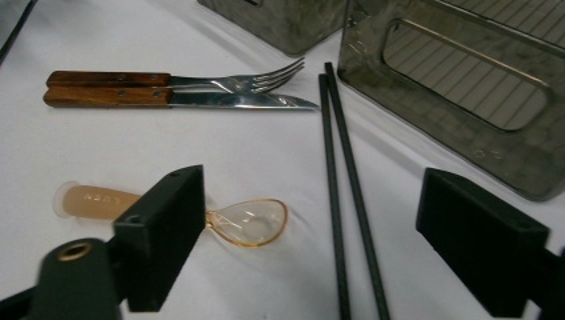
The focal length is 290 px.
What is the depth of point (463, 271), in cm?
8.1
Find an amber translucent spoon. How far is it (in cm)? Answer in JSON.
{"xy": [248, 223], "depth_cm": 15.8}
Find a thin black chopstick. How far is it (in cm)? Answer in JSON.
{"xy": [332, 83], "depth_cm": 20.9}
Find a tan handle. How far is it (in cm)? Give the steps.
Pixel: (63, 96)
Opposite edges: (44, 97), (171, 97)
Span in the image = 171 - 44 = 127 px
Actual span ≈ 9.6 cm
Distance from the camera = focal length · actual span / span in the image = 290 · 9.6 / 127 = 21.9 cm
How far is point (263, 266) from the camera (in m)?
0.146
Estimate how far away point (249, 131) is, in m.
0.195
